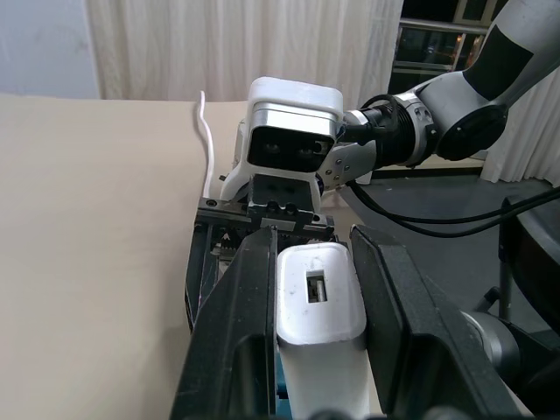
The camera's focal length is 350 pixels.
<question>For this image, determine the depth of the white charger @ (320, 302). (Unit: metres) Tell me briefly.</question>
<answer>Maybe 0.083 m.</answer>
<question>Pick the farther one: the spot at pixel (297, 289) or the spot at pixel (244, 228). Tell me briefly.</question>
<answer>The spot at pixel (244, 228) is further.</answer>
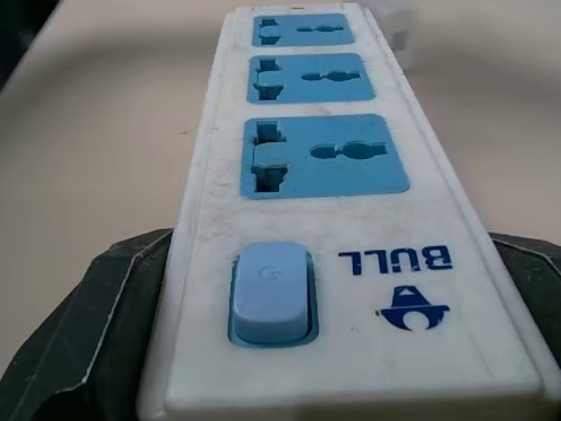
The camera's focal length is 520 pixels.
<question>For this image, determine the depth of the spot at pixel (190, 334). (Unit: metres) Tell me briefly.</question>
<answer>Maybe 0.068 m.</answer>
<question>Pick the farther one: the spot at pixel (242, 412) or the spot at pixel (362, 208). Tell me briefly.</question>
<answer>The spot at pixel (362, 208) is further.</answer>
